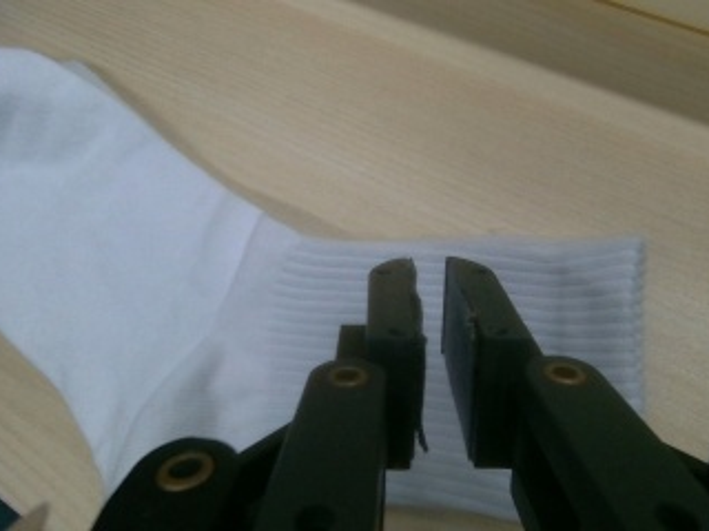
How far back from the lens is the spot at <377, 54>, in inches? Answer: It's 6.5 in away.
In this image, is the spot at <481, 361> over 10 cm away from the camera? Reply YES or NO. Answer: NO
